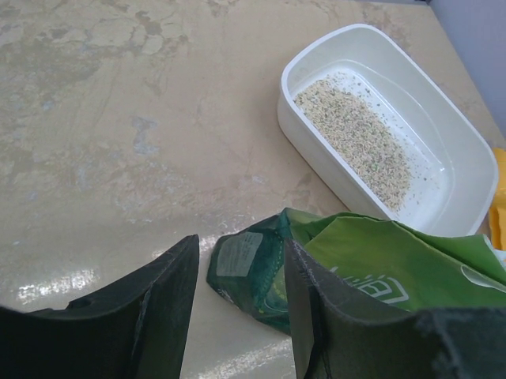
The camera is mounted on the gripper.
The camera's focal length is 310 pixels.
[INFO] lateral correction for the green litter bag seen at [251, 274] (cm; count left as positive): -0.3
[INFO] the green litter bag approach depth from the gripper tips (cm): 4.8
